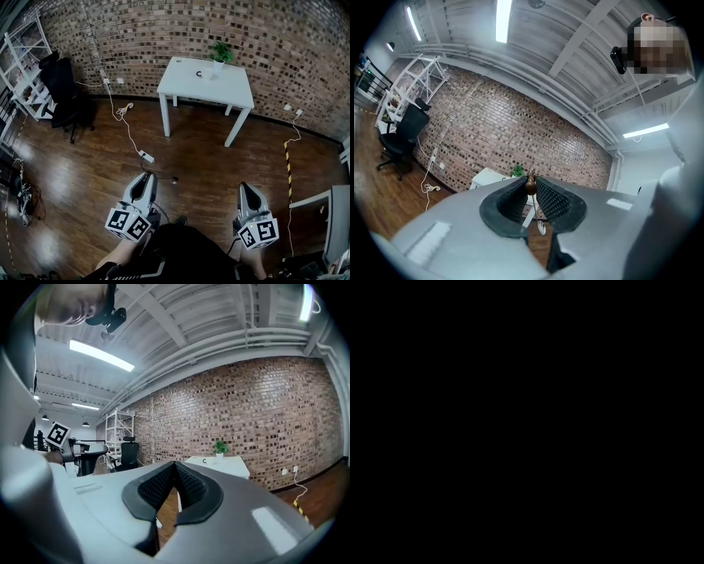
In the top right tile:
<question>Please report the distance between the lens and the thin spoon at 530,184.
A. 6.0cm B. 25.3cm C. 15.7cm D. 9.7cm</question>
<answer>D.</answer>
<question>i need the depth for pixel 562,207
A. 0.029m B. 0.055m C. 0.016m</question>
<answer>B.</answer>
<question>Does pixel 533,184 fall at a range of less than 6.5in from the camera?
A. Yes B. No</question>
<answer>A.</answer>
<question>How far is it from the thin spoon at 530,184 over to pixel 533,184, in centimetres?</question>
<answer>0.4cm</answer>
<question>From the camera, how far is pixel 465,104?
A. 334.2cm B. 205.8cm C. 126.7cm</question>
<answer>C.</answer>
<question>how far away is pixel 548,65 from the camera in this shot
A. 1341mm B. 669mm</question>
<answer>A.</answer>
